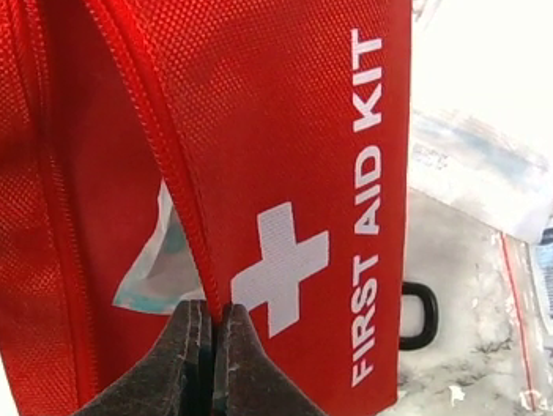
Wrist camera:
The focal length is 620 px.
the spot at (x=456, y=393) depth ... 29.0 centimetres.
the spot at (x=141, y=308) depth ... 17.0 centimetres.
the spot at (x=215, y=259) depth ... 13.9 centimetres.
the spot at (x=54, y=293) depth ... 15.9 centimetres.
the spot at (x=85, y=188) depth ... 15.2 centimetres.
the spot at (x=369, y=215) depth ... 18.2 centimetres.
